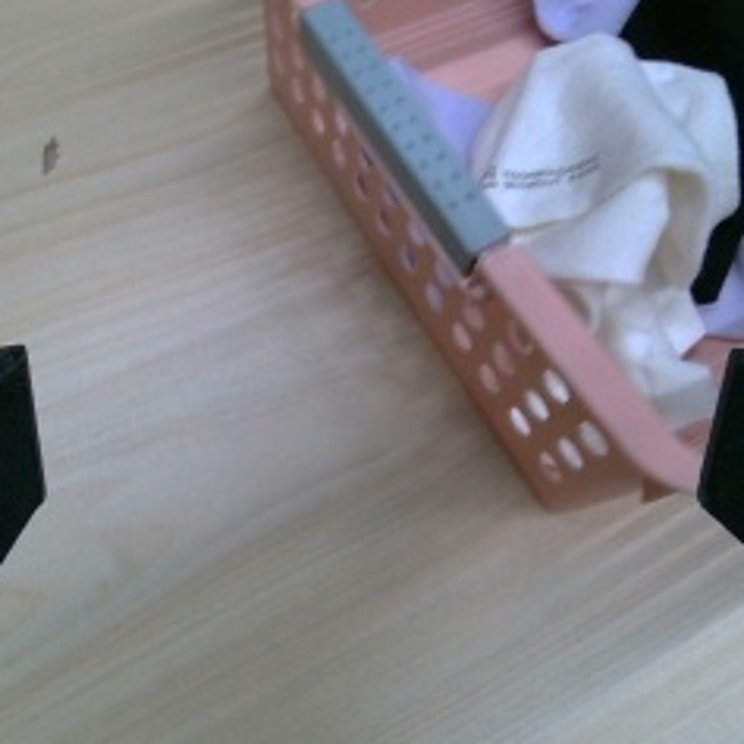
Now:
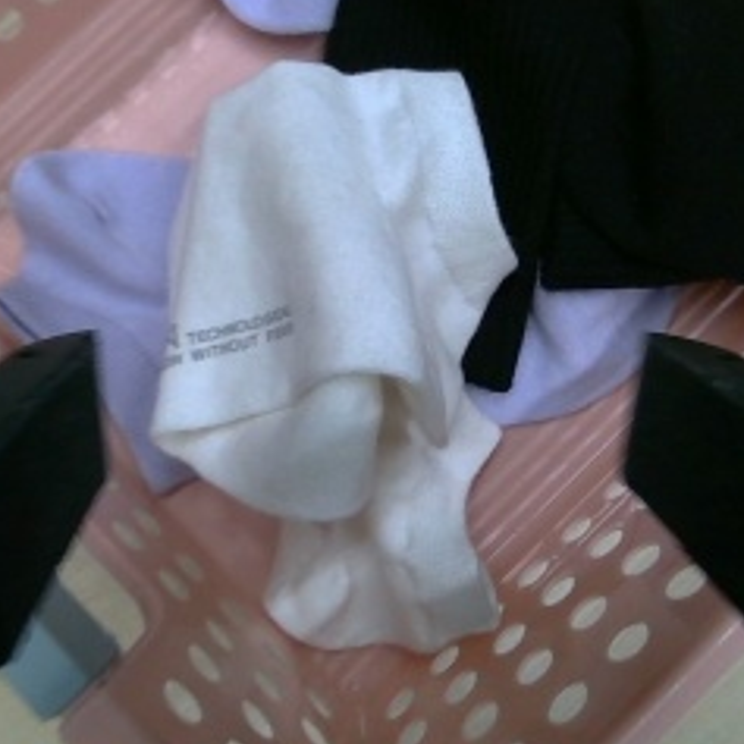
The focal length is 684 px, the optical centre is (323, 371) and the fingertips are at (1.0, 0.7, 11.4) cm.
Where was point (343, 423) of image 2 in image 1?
[645, 210]
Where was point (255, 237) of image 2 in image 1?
[568, 121]
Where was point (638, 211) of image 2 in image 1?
out of view
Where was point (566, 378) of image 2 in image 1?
out of view
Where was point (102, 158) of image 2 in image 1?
[437, 82]
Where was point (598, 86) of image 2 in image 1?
out of view
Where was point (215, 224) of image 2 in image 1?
[536, 110]
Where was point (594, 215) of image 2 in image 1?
out of view
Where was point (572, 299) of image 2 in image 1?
out of view
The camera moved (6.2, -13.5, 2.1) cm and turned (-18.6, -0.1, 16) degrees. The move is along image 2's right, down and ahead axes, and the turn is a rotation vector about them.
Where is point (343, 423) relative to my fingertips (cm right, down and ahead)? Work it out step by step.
Match in image 1: (645, 210)
Lens distortion: small
Corrected for the turn = (645, 210) rotated by (18.6, 0.1, -16) degrees = (601, -156)
Parallax in y = -156 − 423 = -579 px
Pixels from centre = -156 − 371 = -527 px
Depth = (focal length × move down − pixels from centre × move ahead) ÷ parallax = (684 × (-13.5) − (-527) × 2.1) ÷ (-579) = (-9234 − (-1106.7)) ÷ (-579) = -8127.3 ÷ (-579) = 14.0 cm
Right of the camera = (x − centre x) × depth ÷ focal length = (343 − 323) × 14.0 ÷ 684 = 0.4 cm
Down from the camera = (y − centre y) × depth ÷ focal length = (423 − 371) × 14.0 ÷ 684 = 1.1 cm
From the fingertips = (right, down, depth) − fingertips = (0.4, 1.1, 14.0) − (1.0, 0.7, 11.4) = (-0.6, 0.4, 2.6) cm
Between the fingers? no
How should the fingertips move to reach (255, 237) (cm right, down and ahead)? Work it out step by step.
Match in image 1: (568, 121)
Lens distortion: small
Corrected for the turn = (568, 121) rotated by (18.6, 0.1, -16) degrees = (493, -253)
Parallax in y = -253 − 237 = -490 px
Pixels from centre = -253 − 371 = -624 px
Depth = (focal length × move down − pixels from centre × move ahead) ÷ parallax = (684 × (-13.5) − (-624) × 2.1) ÷ (-490) = (-9234 − (-1310.4)) ÷ (-490) = -7923.6 ÷ (-490) = 16.2 cm
Right of the camera = (x − centre x) × depth ÷ focal length = (255 − 323) × 16.2 ÷ 684 = -1.6 cm
Down from the camera = (y − centre y) × depth ÷ focal length = (237 − 371) × 16.2 ÷ 684 = -3.2 cm
From the fingertips = (right, down, depth) − fingertips = (-1.6, -3.2, 16.2) − (1.0, 0.7, 11.4) = (-2.6, -3.9, 4.8) cm
Between the fingers? no
